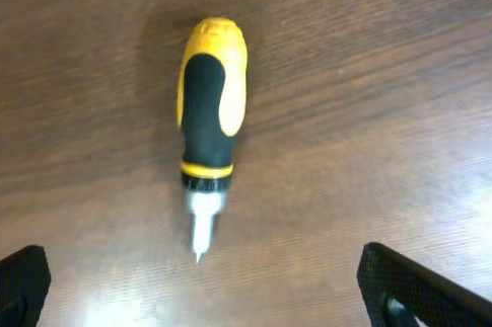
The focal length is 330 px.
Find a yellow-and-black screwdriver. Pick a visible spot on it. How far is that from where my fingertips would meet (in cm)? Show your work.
Where the fingertips would meet: pixel (202, 261), depth ~ 9.5 cm
Yellow-and-black screwdriver: pixel (215, 60), depth ~ 13.0 cm
Forward = object depth - fingertip depth = 13.0 - 9.5 = 3.5 cm
Right of the fingertips ~ 0.5 cm
Down from the fingertips ~ -6.7 cm
Distance = sqrt(forward**2 + right**2 + down**2) = sqrt(3.5**2 + 0.5**2 + (-6.7)**2) = 7.6 cm
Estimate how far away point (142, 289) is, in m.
0.19
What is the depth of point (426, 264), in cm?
16.9
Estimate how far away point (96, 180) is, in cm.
17.8
